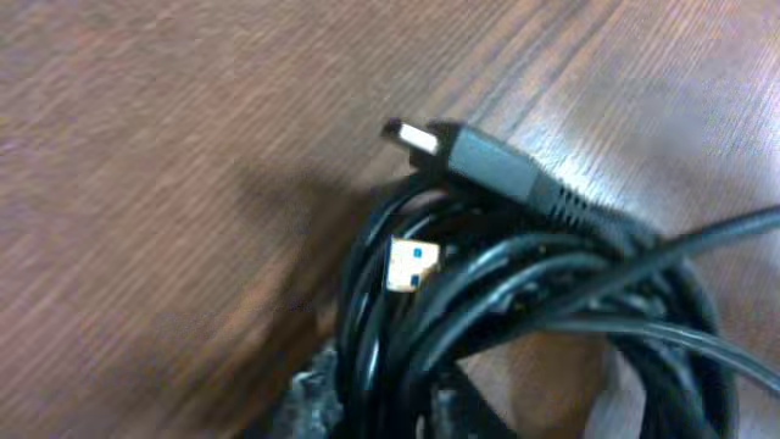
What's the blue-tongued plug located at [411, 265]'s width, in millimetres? about 10 mm
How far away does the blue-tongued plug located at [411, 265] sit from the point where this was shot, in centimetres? about 9 cm
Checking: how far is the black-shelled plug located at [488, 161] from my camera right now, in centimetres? about 8 cm
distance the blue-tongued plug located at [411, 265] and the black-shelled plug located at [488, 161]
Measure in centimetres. about 3 cm
